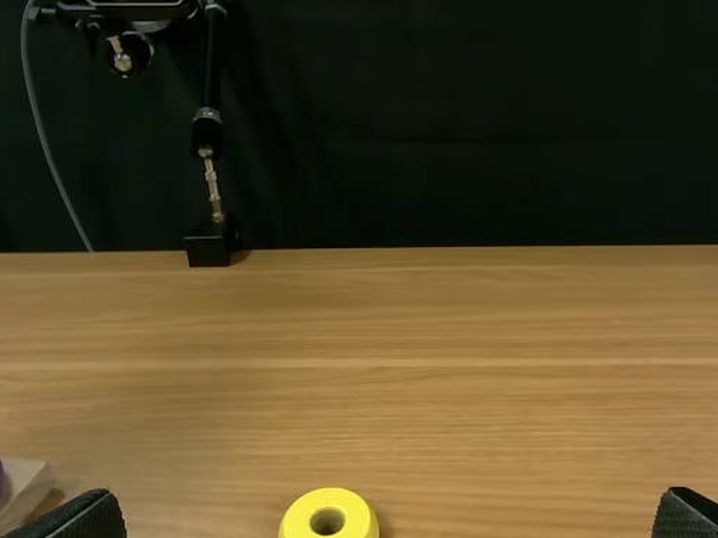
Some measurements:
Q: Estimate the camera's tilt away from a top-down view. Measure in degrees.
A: ~66°.
